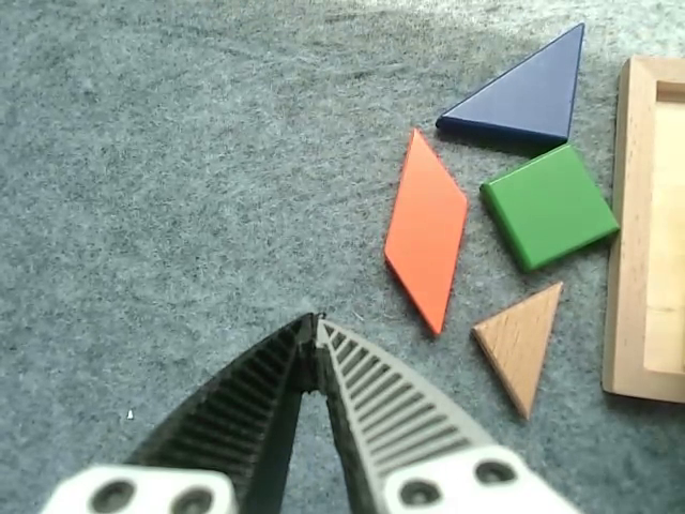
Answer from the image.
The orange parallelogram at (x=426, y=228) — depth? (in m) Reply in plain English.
Seen from the camera, the orange parallelogram at (x=426, y=228) lies at a depth of 0.171 m.
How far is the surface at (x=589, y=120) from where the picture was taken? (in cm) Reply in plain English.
The surface at (x=589, y=120) has a depth from the camera of 18.3 cm.
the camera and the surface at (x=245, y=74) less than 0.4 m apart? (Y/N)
Y.
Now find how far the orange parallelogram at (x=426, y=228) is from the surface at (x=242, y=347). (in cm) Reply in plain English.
The direct distance between the surface at (x=242, y=347) and the orange parallelogram at (x=426, y=228) works out to 8.0 cm.
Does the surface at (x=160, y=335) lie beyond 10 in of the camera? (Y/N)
N.
